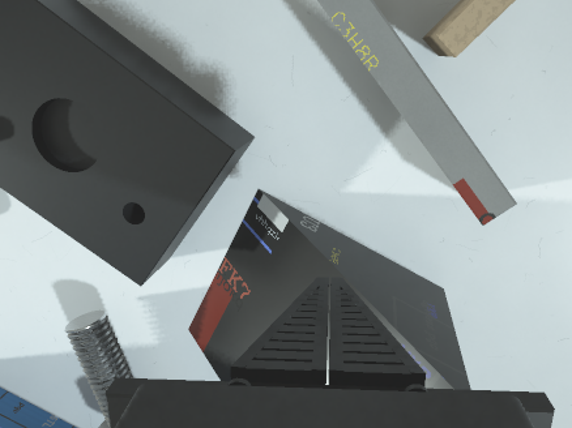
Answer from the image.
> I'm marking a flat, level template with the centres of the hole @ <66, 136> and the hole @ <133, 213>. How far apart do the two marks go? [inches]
About 1.5 inches
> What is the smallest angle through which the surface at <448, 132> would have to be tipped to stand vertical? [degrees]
About 90 deg
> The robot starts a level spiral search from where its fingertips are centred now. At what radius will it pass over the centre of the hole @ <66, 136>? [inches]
About 4.5 inches
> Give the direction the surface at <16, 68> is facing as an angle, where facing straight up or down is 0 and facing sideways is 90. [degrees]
About 0 deg
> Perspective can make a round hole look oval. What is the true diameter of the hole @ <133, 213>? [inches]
About 0.4 inches
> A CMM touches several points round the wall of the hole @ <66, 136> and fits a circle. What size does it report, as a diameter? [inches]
About 1.1 inches
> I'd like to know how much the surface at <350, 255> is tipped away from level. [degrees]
About 90 deg
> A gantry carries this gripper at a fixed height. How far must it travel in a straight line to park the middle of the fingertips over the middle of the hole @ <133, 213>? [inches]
About 3.3 inches
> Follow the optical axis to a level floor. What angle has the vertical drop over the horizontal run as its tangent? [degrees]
About 69 deg
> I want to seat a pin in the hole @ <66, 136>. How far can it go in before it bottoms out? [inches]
About 0.2 inches
